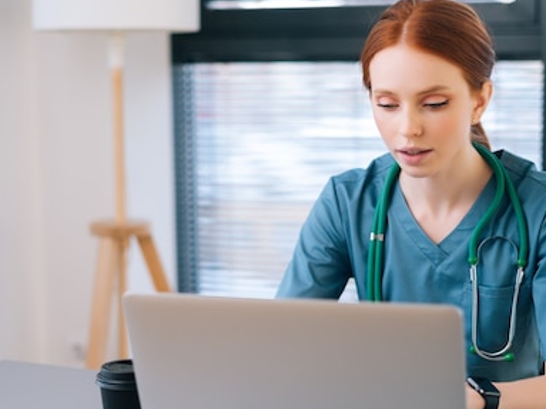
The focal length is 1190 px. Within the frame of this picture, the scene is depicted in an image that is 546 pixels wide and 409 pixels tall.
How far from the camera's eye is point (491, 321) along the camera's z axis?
178cm

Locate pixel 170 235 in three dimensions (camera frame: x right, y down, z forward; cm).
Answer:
(-29, 9, 332)

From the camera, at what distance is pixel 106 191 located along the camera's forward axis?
3347 millimetres

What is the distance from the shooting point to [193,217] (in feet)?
11.0

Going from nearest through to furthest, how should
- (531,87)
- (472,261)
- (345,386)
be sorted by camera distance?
1. (345,386)
2. (472,261)
3. (531,87)

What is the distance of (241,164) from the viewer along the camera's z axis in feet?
10.8

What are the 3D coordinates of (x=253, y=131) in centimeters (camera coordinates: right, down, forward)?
(-5, -20, 326)

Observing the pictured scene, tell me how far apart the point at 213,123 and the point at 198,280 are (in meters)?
0.45

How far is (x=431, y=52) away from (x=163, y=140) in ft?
5.48

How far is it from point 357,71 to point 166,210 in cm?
66

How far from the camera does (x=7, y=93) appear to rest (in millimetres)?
3214

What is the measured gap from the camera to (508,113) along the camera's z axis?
299cm

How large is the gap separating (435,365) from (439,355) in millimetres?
13

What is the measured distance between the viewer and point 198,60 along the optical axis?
10.8 ft

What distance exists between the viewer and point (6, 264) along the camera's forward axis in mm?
3244

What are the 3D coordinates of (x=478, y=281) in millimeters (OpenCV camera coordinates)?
(305, 115, 1776)

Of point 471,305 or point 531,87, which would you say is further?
point 531,87

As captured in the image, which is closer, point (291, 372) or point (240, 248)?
point (291, 372)

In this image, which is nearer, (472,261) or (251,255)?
(472,261)

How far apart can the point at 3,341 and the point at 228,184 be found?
0.75m

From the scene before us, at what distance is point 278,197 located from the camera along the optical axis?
3.24m

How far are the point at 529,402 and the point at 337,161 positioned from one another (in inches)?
66.5

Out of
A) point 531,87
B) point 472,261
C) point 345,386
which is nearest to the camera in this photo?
point 345,386
